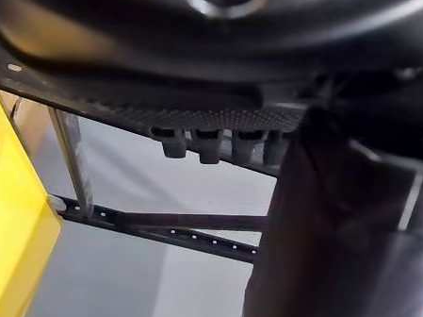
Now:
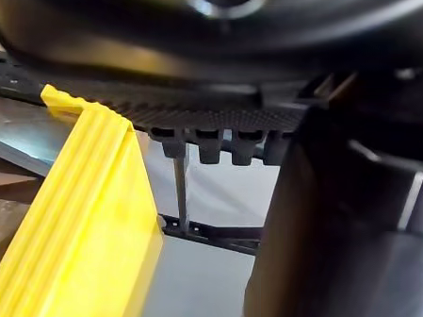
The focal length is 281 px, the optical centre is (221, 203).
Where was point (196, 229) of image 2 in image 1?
[102, 215]
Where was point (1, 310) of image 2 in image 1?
out of view
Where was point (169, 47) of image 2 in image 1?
on the gripper
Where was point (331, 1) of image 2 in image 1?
on the gripper
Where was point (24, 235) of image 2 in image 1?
out of view
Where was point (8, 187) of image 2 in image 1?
out of view
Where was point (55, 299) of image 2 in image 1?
out of view
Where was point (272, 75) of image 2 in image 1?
on the gripper
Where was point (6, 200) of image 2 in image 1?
out of view
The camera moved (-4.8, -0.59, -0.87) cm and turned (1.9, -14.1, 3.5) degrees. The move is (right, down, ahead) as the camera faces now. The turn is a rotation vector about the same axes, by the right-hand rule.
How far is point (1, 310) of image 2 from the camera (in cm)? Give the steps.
Same point in image 1: out of view, so can't triangulate
Estimated depth ~ 21.6 cm
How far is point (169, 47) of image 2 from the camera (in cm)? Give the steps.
Same point in image 1: it moves with the camera, so can't triangulate
Estimated depth ~ 4.4 cm
